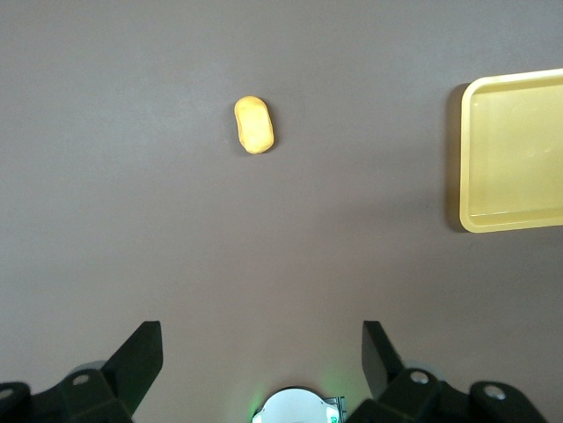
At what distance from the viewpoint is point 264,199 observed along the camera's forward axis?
0.617 metres

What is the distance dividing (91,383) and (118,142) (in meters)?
0.575

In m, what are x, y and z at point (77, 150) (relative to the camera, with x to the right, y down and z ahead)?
(-0.366, -0.115, 0.601)

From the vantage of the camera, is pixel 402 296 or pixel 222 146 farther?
pixel 402 296

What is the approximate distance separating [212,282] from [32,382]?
0.462 m

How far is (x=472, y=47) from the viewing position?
0.551m

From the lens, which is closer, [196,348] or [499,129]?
[499,129]

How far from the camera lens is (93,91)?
576mm

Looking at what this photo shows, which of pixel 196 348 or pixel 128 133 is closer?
pixel 128 133

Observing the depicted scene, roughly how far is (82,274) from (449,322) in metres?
0.725

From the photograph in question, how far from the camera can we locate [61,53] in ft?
1.843

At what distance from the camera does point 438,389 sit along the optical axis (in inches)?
3.94

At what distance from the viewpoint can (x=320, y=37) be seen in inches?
21.71

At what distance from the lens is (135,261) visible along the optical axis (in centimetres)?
65.0

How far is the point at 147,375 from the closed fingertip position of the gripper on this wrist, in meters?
0.053

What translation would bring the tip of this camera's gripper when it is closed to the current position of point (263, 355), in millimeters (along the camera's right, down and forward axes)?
(-32, 223, 527)

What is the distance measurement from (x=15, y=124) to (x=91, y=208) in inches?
7.42

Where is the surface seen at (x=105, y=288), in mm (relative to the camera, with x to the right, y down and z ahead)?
(-352, 144, 665)

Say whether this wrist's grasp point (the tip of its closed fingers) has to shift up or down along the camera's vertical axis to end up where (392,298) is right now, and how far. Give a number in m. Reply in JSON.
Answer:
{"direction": "down", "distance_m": 0.098}

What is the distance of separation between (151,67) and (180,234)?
293 mm

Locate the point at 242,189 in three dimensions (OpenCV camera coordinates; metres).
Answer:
(-0.075, -0.045, 0.613)

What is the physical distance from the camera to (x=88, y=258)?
650mm

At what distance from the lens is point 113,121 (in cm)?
58.8

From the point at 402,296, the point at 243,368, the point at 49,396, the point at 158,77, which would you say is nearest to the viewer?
the point at 49,396

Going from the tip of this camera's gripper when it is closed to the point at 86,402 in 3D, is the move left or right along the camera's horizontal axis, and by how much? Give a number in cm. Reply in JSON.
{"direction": "left", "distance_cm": 4.4}

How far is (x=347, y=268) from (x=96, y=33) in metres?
0.591

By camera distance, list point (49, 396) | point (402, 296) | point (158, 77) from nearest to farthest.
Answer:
point (49, 396) < point (158, 77) < point (402, 296)
